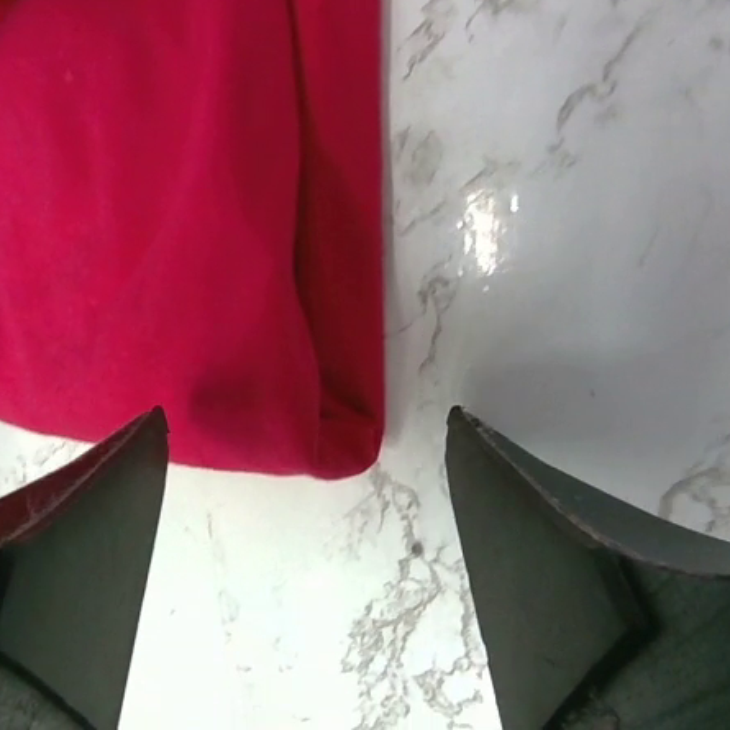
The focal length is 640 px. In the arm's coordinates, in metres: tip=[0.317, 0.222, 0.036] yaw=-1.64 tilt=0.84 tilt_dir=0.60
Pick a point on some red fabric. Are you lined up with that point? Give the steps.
Red fabric: at (118, 138)
Where the gripper would land if lowered straight down: (306, 427)
Gap right in the picture: about -0.049 m
Gap up in the picture: about 0.066 m
Picture right, in the arm's axes = (cos(yaw), sin(yaw)) = (cos(-1.64), sin(-1.64)) = (-0.069, -0.998)
Picture up, in the arm's axes = (-sin(yaw), cos(yaw)) = (0.998, -0.069)
Move = gap right * picture right + gap up * picture up = -0.049 * (-0.069, -0.998) + 0.066 * (0.998, -0.069) = (0.069, 0.044) m
New position = tip + move = (0.317, 0.222) + (0.069, 0.044) = (0.386, 0.266) m
Length of the move = sqrt(0.069^2 + 0.044^2) = 0.082 m
Lined up (within 0.02 m)? 0.082 >= 0.02, so no
